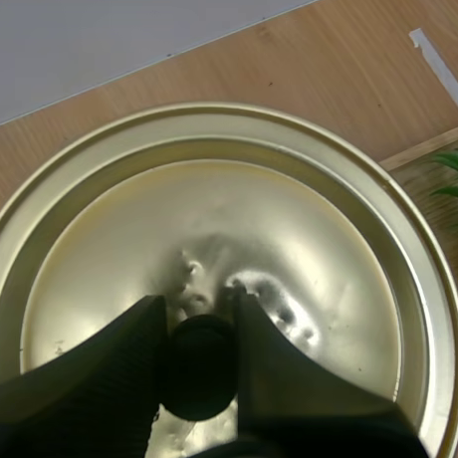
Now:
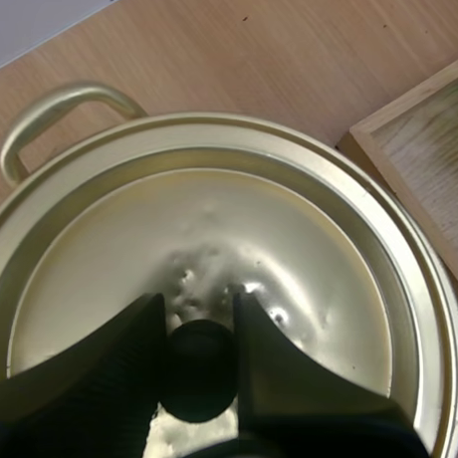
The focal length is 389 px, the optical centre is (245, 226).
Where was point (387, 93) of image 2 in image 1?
[375, 156]
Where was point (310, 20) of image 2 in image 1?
[321, 92]
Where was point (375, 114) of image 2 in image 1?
hidden
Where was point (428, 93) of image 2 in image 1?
[404, 161]
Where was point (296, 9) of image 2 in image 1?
[311, 82]
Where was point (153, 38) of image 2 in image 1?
[196, 89]
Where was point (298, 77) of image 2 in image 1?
hidden
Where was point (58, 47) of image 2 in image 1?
[121, 86]
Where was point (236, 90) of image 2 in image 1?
hidden
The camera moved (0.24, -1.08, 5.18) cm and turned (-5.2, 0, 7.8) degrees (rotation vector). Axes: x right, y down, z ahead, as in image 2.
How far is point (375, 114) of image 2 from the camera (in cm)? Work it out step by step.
In image 1: hidden, so can't triangulate
Depth by eye ~ 19.7 cm
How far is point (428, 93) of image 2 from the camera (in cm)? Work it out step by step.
In image 1: (404, 161)
Lens distortion: small
Without the rotation = (404, 161) rotated by (5.2, 0, -7.8) degrees = (395, 102)
Parallax in x = 395 - 428 = -33 px
Pixels from centre = 395 - 245 = 150 px
Depth = (focal length * move right - pixels from centre * move ahead) / parallax = (389 * 0.24 - 150 * 5.18) / (-33) = (93.36 - 777) / (-33) = -683.64 / (-33) = 20.7 cm
